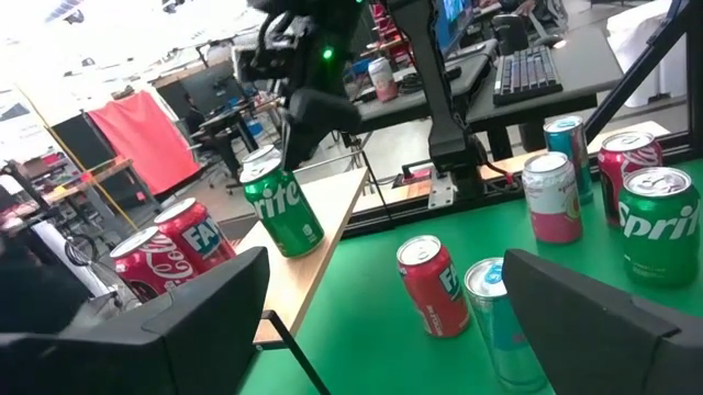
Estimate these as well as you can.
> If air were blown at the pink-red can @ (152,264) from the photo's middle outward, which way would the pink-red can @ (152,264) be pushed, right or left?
left
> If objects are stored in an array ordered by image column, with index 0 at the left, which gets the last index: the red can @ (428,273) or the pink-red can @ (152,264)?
the red can
